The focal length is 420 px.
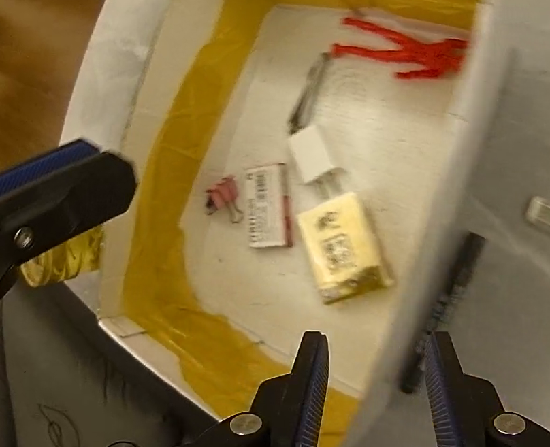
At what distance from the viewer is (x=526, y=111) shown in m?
0.257

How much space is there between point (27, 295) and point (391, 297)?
0.898 meters

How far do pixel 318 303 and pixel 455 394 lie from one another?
0.897 ft

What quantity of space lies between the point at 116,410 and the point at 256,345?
0.510m

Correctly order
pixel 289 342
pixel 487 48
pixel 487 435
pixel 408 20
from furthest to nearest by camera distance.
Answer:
pixel 289 342 > pixel 408 20 > pixel 487 48 > pixel 487 435

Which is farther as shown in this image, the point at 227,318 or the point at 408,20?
the point at 227,318

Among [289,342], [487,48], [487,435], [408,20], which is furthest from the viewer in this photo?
[289,342]

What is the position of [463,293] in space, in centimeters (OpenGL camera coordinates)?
(13.8, -5.2, -28.6)

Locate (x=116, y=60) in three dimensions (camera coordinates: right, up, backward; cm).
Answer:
(-22.1, 21.2, -50.7)

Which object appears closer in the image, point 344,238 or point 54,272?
point 344,238

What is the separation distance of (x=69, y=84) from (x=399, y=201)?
1607 mm

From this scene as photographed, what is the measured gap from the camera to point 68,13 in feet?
5.151

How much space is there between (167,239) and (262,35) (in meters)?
0.210

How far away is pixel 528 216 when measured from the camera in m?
0.258

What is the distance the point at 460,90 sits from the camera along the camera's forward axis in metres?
0.175

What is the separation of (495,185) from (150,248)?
11.47 inches

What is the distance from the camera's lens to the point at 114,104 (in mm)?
505

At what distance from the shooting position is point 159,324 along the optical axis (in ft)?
1.215

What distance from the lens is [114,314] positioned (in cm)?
35.3

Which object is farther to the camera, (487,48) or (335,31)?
(335,31)

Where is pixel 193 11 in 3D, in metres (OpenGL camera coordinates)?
(-0.072, 0.166, -0.301)

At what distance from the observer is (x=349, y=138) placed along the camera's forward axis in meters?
0.335

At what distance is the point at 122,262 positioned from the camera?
0.347 m
